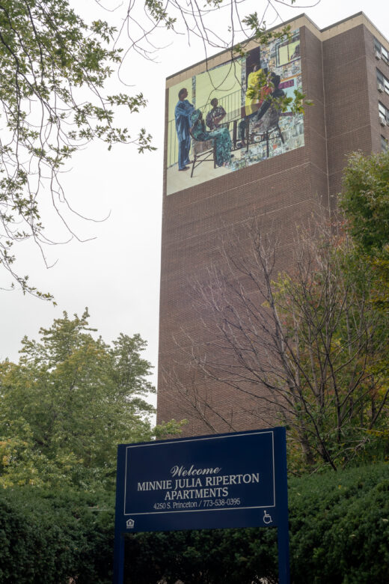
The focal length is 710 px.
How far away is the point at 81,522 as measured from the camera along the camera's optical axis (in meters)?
10.9

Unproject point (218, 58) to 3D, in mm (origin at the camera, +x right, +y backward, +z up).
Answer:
(1309, -39281, 12988)

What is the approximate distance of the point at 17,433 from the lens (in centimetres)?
2308

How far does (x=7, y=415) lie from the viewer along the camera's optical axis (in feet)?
78.8

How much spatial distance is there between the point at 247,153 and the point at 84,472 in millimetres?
19976

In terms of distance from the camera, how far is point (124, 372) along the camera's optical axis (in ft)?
140

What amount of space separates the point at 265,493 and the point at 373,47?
3362 cm

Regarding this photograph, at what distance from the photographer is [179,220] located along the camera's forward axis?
1513 inches

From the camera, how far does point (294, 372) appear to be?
14180 millimetres

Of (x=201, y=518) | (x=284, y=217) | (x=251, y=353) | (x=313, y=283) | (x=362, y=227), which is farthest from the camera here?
(x=284, y=217)

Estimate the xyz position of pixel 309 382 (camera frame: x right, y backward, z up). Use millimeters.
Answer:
(2135, -13148, -1690)

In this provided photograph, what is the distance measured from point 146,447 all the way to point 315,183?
25767 mm

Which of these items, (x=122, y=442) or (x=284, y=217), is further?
(x=284, y=217)

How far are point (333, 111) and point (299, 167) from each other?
14.4 feet

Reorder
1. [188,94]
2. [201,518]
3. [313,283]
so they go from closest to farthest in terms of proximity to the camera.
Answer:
[201,518], [313,283], [188,94]

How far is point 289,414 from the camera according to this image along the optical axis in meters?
16.8

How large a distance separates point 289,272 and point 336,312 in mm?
12491

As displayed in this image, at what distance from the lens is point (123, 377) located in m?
42.4

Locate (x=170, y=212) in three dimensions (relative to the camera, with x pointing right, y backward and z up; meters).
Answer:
(-1.35, -39.16, 4.41)

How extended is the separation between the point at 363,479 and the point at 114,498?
14.2 ft

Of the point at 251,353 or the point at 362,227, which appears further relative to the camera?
the point at 251,353

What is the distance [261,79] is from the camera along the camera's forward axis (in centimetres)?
679

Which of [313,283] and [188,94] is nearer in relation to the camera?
[313,283]
